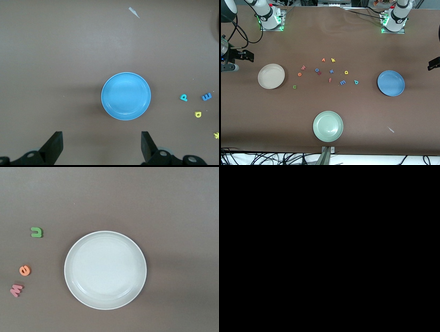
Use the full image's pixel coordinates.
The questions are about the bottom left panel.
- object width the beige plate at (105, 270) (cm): 20
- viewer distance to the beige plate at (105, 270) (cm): 52
